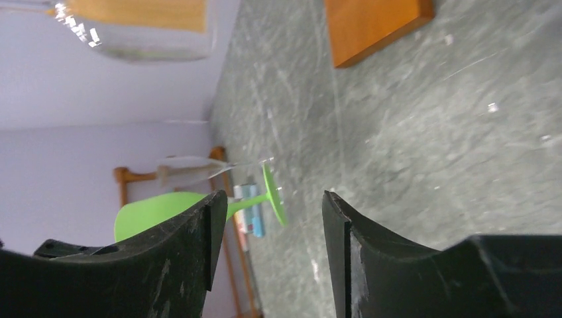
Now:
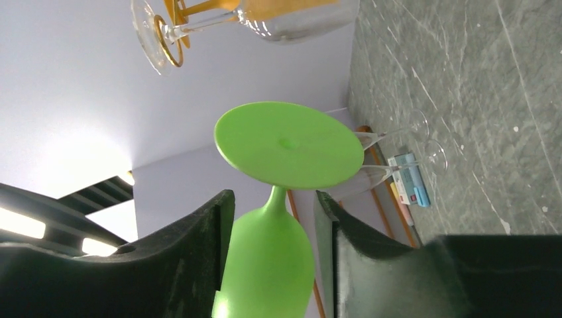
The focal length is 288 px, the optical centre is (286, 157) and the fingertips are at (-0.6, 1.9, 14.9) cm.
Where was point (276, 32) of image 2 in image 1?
[110, 46]
